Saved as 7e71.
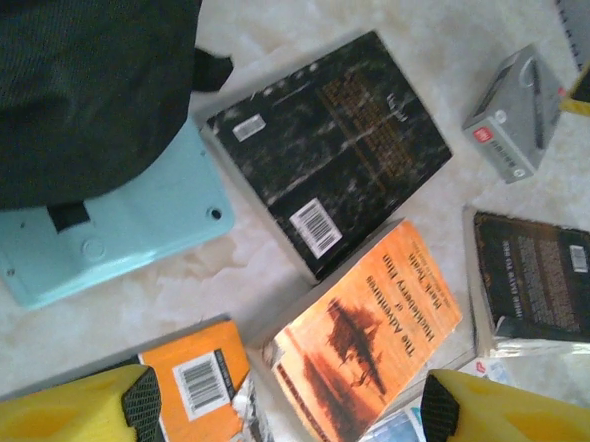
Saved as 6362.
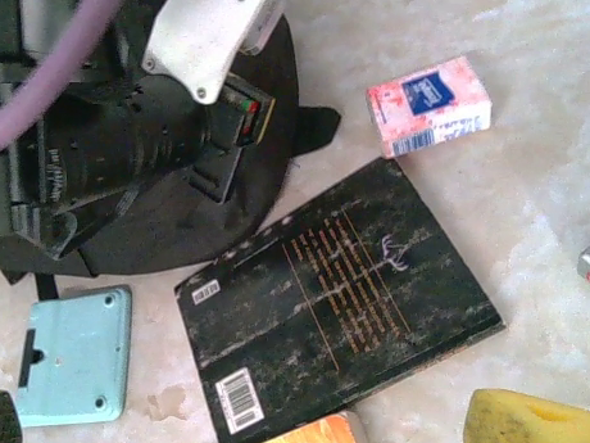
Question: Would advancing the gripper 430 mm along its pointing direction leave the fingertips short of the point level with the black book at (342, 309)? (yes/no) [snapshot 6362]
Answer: No.

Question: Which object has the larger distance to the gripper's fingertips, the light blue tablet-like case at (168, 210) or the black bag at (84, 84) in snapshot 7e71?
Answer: The light blue tablet-like case.

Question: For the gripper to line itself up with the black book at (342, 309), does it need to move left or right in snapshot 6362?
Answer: Right.

